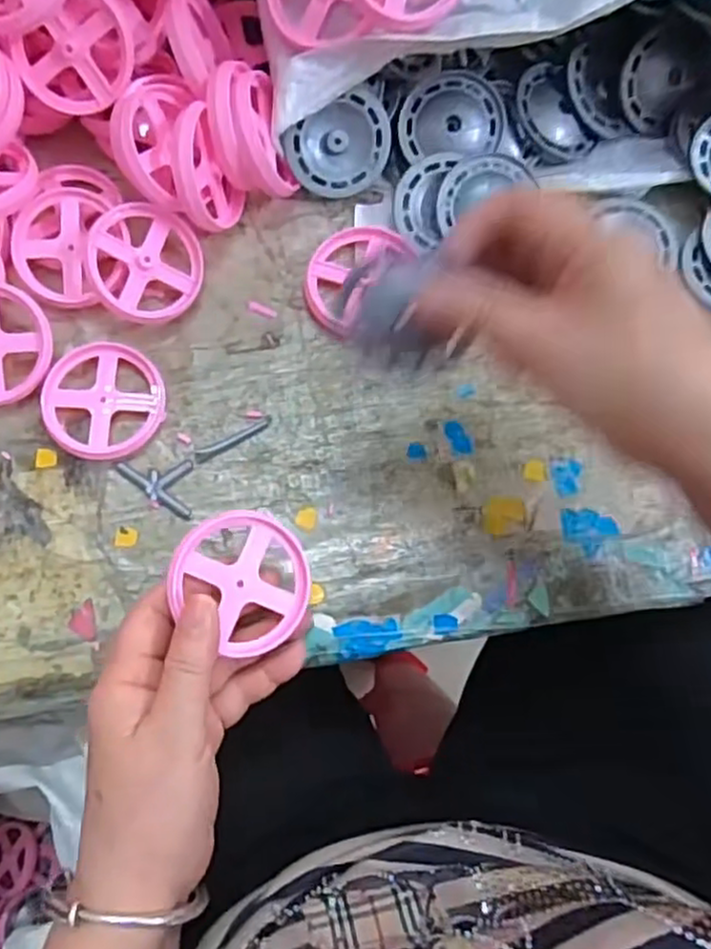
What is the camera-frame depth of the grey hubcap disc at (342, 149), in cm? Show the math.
Edges: (294, 178), (390, 119)
Real size parallel to the image plane: about 6.3 cm
Size in the image = sqrt((390 - 294)^2 + (178 - 119)^2) = 113 px
Focal length: about 710 px
Distance from the camera = focal length * real size / size in the image = 710 * 6.3 / 113 = 39.6 cm
